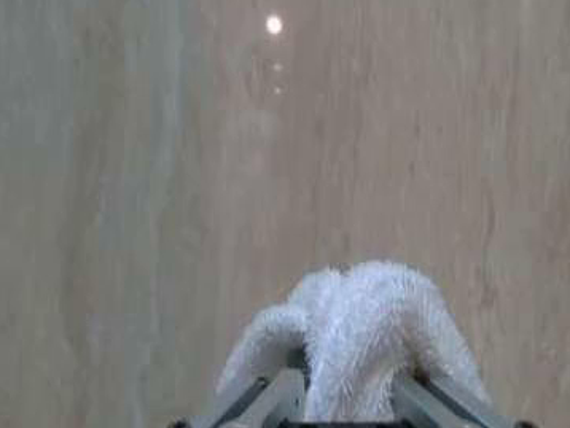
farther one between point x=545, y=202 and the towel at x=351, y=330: point x=545, y=202
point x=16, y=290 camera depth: 0.281m
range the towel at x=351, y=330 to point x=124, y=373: 0.151m
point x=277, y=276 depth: 0.276m
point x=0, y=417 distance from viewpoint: 0.279m
